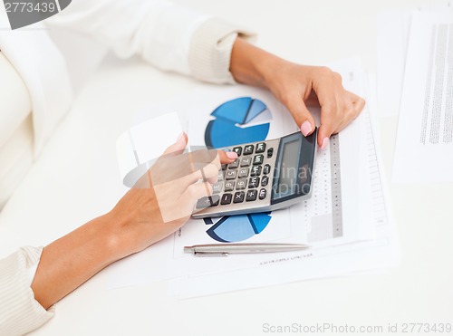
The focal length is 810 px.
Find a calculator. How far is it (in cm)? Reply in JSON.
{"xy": [263, 177], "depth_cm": 89.0}
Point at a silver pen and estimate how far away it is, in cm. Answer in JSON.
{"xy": [241, 248], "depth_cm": 84.5}
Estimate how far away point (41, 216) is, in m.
0.968
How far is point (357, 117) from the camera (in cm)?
95.7
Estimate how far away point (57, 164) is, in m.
1.039
